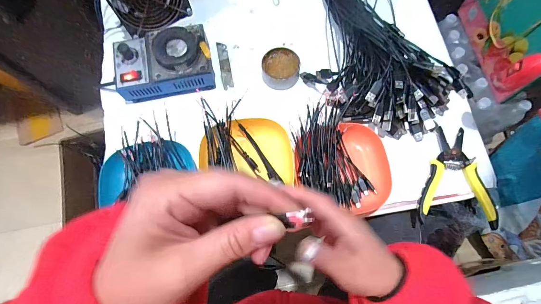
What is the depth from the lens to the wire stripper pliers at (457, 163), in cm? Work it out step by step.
Opposite edges: (437, 126), (496, 230)
Real size across the view: about 18.4 cm
Size in the image = sqrt((496 - 437)^2 + (230 - 126)^2) = 120 px
Focal length: about 280 px
Distance = focal length * real size / size in the image = 280 * 18.4 / 120 = 42.9 cm
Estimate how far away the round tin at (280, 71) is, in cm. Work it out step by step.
Opposite edges: (280, 47), (280, 90)
Real size across the view: about 7.3 cm
Size in the image = 90 - 47 = 43 px
Distance = focal length * real size / size in the image = 280 * 7.3 / 43 = 47.5 cm
